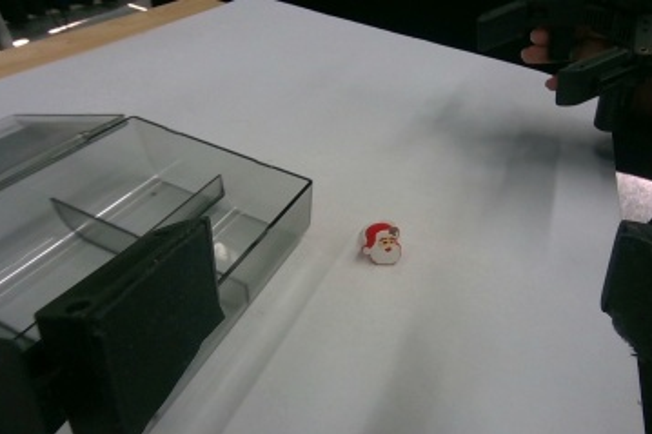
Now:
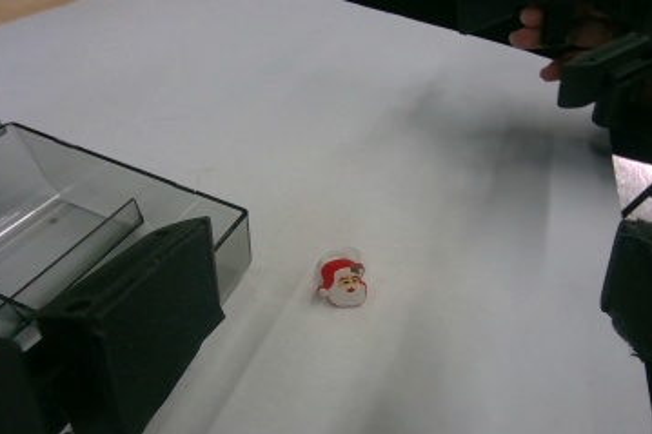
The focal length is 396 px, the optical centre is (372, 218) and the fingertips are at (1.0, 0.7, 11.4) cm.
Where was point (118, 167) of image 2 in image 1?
[213, 149]
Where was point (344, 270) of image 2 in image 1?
[384, 232]
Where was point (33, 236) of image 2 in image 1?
[139, 205]
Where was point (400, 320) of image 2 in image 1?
[427, 277]
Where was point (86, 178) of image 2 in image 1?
[182, 160]
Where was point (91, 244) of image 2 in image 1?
[182, 213]
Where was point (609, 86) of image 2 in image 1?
[597, 87]
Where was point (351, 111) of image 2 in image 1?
[386, 116]
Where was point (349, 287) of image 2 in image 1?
[387, 247]
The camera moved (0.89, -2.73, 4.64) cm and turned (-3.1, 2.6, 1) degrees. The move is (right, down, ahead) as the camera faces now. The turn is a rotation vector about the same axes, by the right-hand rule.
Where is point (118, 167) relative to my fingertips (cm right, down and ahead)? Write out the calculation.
Match in image 1: (213, 149)
Lens distortion: small
Corrected for the turn = (213, 149) rotated by (3.1, -2.6, -1) degrees = (188, 128)
Disparity in x = 188 - 118 = 70 px
Pixels from centre = 188 - 372 = -184 px
Depth = (focal length * move right - pixels from centre * move ahead) / disparity = (396 * 0.89 - (-184) * 4.64) / 70 = (352.44 - (-853.76)) / 70 = 1206.2 / 70 = 17.2 cm
Right of the camera = (x - centre x) * depth / focal length = (118 - 372) * 17.2 / 396 = -11.0 cm
Down from the camera = (y - centre y) * depth / focal length = (167 - 218) * 17.2 / 396 = -2.2 cm
From the fingertips = (right, down, depth) - fingertips = (-11.0, -2.2, 17.2) - (1.0, 0.7, 11.4) = (-12.0, -2.9, 5.8) cm
Between the fingers? no
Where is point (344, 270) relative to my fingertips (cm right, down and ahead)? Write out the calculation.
Match in image 1: (384, 232)
Lens distortion: small
Corrected for the turn = (384, 232) rotated by (3.1, -2.6, -1) degrees = (366, 211)
Disparity in y = 211 - 270 = -59 px
Pixels from centre = 211 - 218 = -7 px
Depth = (focal length * move down - pixels from centre * move ahead) / disparity = (396 * (-2.73) - (-7) * 4.64) / (-59) = (-1081.08 - (-32.48)) / (-59) = -1048.6 / (-59) = 17.8 cm
Right of the camera = (x - centre x) * depth / focal length = (344 - 372) * 17.8 / 396 = -1.3 cm
Down from the camera = (y - centre y) * depth / focal length = (270 - 218) * 17.8 / 396 = 2.3 cm
From the fingertips = (right, down, depth) - fingertips = (-1.3, 2.3, 17.8) - (1.0, 0.7, 11.4) = (-2.3, 1.6, 6.4) cm
Between the fingers? no
